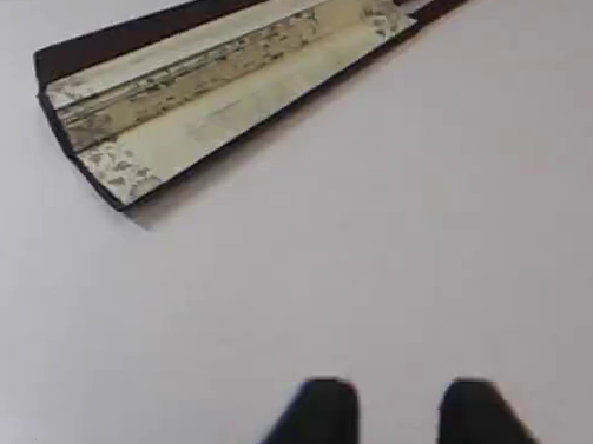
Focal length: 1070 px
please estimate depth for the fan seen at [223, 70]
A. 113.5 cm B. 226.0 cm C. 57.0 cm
C
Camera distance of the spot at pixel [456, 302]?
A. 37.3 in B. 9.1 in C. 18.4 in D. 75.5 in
C
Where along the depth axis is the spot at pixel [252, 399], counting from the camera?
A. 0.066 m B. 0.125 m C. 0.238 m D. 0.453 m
D
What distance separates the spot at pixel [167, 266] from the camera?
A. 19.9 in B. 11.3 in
A
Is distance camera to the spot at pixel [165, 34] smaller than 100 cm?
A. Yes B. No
A
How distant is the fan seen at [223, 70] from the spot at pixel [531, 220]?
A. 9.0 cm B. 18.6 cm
B
